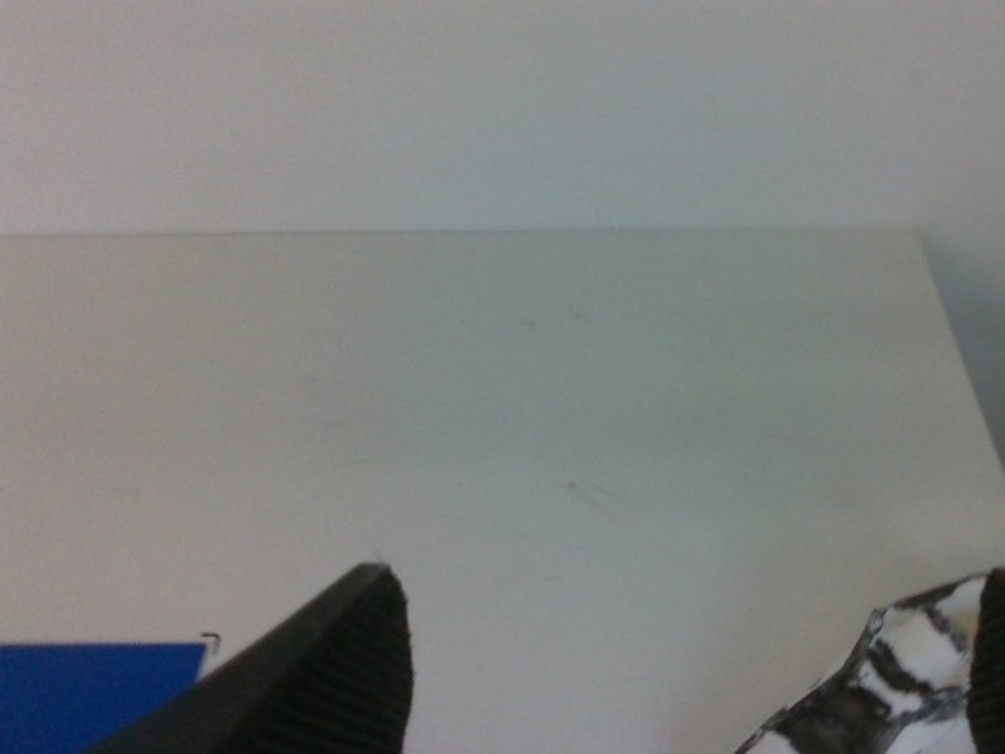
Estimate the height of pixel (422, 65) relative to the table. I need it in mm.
129 millimeters
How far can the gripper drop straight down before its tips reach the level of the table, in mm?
293 millimeters
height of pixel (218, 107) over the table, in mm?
104 millimeters
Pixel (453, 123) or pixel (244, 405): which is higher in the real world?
Pixel (453, 123)
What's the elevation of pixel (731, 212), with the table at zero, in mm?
17 millimeters
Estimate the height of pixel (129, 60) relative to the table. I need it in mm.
136 millimeters
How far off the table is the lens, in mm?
399 millimeters
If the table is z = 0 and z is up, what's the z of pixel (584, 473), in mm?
0 millimeters
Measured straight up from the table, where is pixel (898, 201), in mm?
23 millimeters
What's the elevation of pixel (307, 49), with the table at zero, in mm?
140 millimeters
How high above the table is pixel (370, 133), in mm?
83 millimeters
